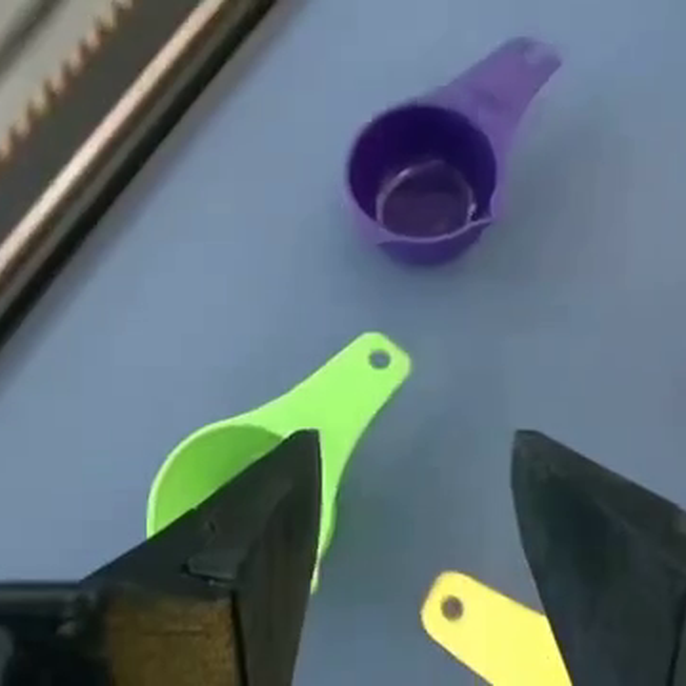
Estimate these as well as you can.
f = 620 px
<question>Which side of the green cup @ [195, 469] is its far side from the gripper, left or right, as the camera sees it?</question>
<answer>left</answer>
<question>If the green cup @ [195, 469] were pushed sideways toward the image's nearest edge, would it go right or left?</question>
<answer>left</answer>
